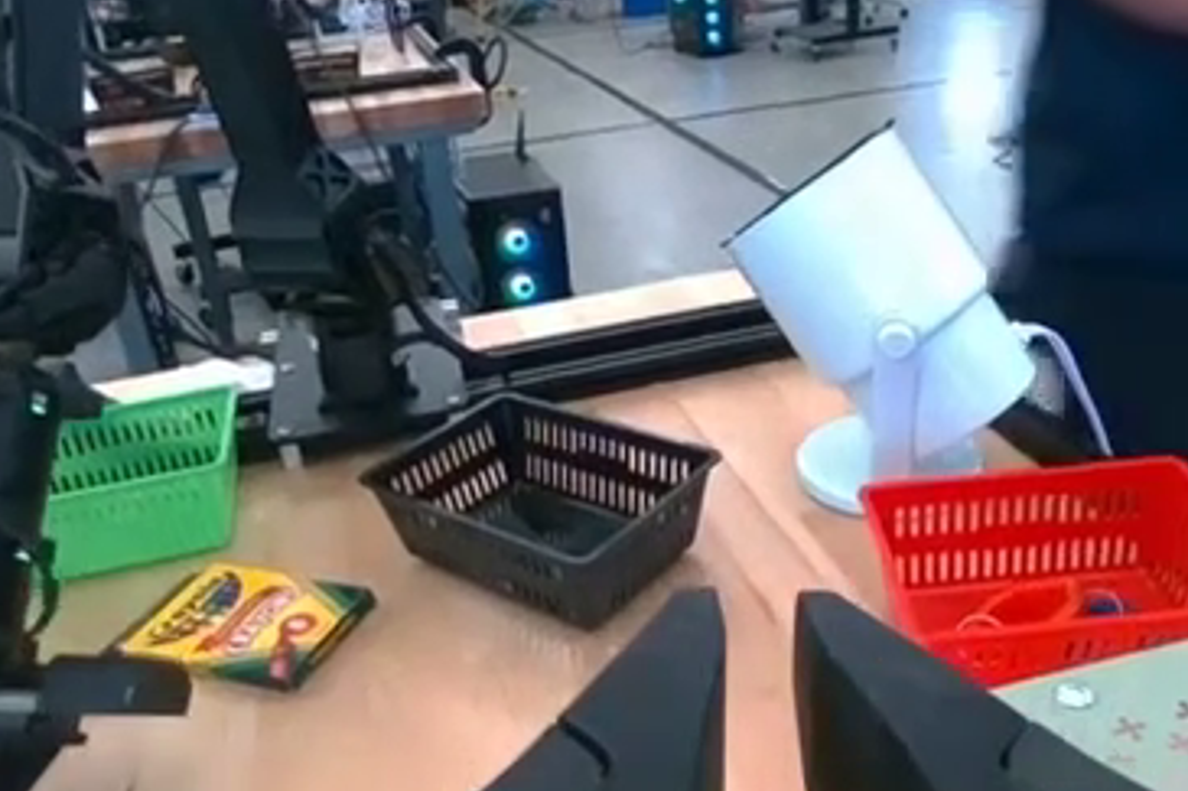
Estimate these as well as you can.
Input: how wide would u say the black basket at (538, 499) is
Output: The black basket at (538, 499): about 16.6 centimetres.
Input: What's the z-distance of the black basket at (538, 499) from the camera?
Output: Approximately 60.5 centimetres.
